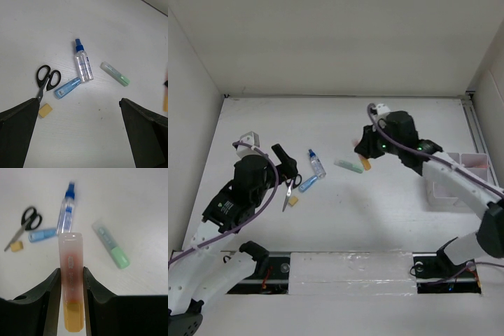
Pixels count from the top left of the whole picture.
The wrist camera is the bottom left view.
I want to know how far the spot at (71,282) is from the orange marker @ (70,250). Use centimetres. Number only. 3.4
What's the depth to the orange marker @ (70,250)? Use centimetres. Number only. 13.5
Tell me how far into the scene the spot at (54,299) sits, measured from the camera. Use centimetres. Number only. 9.4
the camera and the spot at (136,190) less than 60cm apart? Yes.
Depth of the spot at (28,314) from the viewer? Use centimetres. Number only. 5.0
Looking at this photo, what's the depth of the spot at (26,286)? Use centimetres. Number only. 36.6
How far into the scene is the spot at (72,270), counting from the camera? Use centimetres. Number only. 14.0
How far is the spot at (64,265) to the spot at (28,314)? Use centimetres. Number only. 8.8
